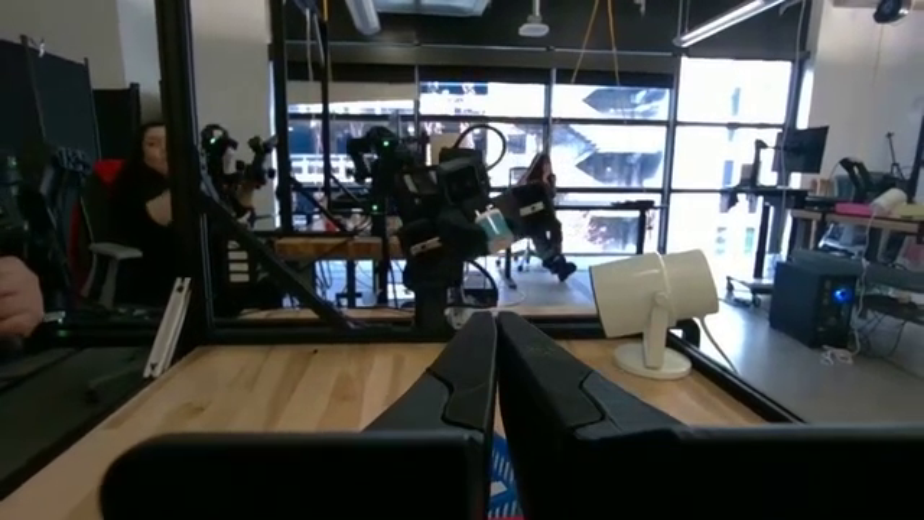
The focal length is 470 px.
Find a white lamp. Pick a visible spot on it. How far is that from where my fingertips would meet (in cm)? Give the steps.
Where the fingertips would meet: pixel (505, 335), depth ≈ 10.9 cm
White lamp: pixel (653, 288), depth ≈ 61.2 cm
Ahead = object depth − fingertip depth = 61.2 − 10.9 = 50.3 cm
Right of the fingertips ≈ 24.2 cm
Down from the fingertips ≈ 2.4 cm
Total distance = √(ahead² + right² + down²) = √(50.3² + 24.2² + 2.4²) = 55.9 cm
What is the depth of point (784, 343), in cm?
306.0
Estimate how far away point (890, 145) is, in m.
3.535
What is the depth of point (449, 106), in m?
4.262
